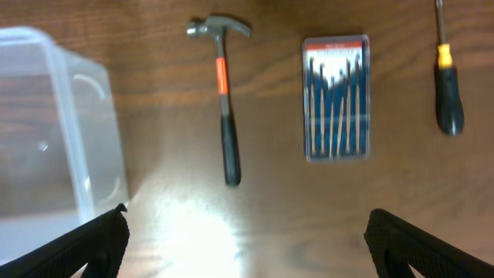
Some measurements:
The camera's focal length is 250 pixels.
<question>Side of the small hammer near (213, 27) with respect to the end effector: left or right?</question>
<answer>left</answer>
<question>Sideways, where's the container near (64, 184) compared to the fingertips in centimeters? Count right as positive.</question>
<answer>-20.9</answer>
<question>Would the gripper have to move left or right to meet the yellow-and-black screwdriver near (448, 105)?</question>
<answer>right</answer>
<question>How far forward until the jaws are level with the small hammer near (213, 27) in centimeters?</question>
<answer>22.0</answer>
